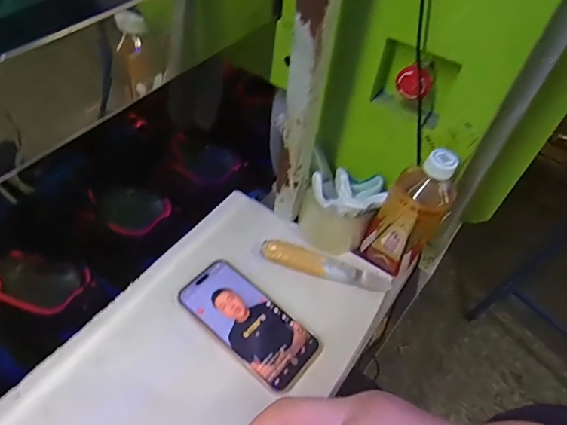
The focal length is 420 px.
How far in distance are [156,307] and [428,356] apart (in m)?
1.19

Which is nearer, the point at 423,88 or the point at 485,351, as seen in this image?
the point at 423,88

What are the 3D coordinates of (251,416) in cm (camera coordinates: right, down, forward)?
(-3.4, 21.3, 44.2)

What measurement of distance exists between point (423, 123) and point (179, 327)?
36.4cm

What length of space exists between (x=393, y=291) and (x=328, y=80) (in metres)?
0.28

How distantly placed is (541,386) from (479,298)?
336 mm

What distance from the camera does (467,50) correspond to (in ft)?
1.21

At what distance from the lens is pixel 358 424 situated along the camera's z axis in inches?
7.80

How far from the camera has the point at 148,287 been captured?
0.51 meters

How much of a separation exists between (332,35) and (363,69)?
52mm

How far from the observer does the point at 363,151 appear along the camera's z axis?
622 millimetres

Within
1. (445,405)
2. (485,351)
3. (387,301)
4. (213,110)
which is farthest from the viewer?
(485,351)

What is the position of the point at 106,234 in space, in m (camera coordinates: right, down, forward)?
(-0.242, 0.030, 0.569)

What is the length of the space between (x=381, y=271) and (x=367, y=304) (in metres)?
0.06

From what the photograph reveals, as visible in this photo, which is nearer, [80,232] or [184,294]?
[184,294]

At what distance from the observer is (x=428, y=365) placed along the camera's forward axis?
139.5cm

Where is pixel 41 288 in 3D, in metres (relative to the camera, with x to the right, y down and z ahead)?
(-0.287, 0.091, 0.489)

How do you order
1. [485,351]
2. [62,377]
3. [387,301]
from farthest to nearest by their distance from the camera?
1. [485,351]
2. [387,301]
3. [62,377]

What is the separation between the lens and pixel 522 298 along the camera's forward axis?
155.3cm

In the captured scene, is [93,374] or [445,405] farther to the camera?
[445,405]

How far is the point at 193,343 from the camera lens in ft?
1.53

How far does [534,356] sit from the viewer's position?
5.239 ft

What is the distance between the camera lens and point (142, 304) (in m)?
0.49
